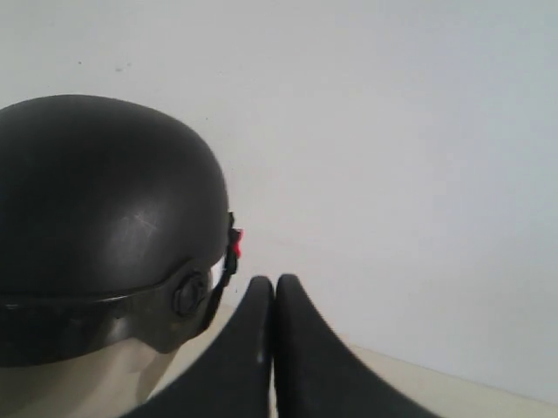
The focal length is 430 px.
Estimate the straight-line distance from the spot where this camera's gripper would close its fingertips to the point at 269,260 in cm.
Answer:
67.1

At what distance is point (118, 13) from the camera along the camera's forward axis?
80.1 cm

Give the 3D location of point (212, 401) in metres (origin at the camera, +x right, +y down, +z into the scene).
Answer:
(-0.009, 0.030, 0.062)

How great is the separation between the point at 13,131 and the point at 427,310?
64.2cm

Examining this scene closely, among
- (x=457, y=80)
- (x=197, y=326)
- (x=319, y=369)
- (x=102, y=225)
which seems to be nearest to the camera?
(x=319, y=369)

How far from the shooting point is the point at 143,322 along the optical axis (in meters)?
0.272

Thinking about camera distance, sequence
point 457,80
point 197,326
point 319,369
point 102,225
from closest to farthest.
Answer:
point 319,369 → point 102,225 → point 197,326 → point 457,80

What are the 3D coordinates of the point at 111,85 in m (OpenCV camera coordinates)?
(-0.320, -0.201, 0.830)

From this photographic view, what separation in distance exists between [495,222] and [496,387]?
0.881 feet

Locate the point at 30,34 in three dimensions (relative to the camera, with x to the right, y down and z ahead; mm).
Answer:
(-500, -316, 877)

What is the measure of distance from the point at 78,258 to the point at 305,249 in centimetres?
54.2

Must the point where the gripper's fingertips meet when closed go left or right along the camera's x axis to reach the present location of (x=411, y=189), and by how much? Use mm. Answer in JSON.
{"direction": "right", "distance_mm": 209}

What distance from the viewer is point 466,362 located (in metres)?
0.701

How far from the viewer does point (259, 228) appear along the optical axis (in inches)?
30.62

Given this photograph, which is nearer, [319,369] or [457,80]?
[319,369]

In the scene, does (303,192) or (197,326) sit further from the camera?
(303,192)

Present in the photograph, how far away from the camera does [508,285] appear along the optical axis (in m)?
0.652

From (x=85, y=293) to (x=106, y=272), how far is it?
0.052 ft

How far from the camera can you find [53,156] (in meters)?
0.252

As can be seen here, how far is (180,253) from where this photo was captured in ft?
0.947

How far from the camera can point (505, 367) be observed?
26.85 inches

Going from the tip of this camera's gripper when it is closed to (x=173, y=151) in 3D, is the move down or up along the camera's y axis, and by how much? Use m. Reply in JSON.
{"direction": "up", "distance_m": 0.058}

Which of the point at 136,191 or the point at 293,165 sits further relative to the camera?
the point at 293,165

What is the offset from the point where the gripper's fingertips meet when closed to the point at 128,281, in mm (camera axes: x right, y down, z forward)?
(-89, 23, 138)

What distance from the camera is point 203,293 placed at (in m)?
0.312

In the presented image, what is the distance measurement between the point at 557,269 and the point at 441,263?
0.155 metres

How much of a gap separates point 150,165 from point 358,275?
20.92 inches
